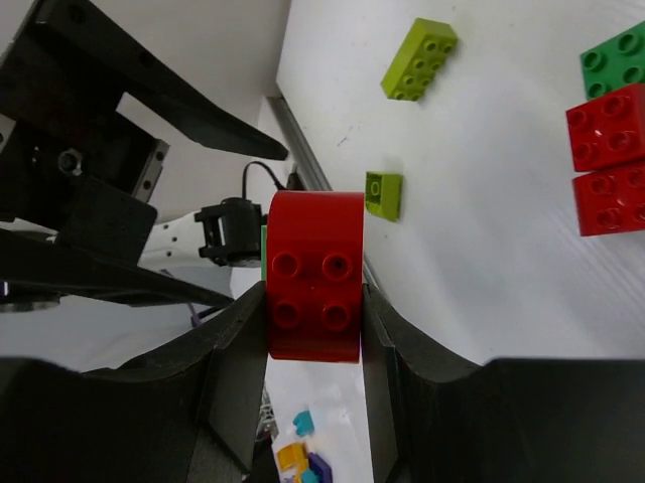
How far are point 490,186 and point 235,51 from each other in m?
0.520

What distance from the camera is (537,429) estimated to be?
0.099ft

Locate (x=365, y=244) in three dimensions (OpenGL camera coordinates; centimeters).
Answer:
(3.9, -0.6, -45.2)

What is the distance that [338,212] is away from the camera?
0.129m

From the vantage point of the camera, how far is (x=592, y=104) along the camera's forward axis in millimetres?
183

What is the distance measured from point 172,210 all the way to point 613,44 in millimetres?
805

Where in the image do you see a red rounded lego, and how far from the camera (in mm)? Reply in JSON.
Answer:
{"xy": [314, 252], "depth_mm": 126}

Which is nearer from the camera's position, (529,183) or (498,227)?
(529,183)

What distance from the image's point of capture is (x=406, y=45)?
309 millimetres

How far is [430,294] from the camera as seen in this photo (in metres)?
0.354

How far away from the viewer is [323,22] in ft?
1.653

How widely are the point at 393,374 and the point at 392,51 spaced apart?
14.80 inches

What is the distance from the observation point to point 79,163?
20.6cm

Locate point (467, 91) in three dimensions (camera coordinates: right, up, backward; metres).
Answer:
(0.103, 0.112, -0.298)

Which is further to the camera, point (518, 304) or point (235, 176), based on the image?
point (235, 176)

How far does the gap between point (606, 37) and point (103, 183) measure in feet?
0.915

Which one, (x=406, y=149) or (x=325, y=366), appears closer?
(x=406, y=149)

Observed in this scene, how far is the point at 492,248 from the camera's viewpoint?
11.36 inches
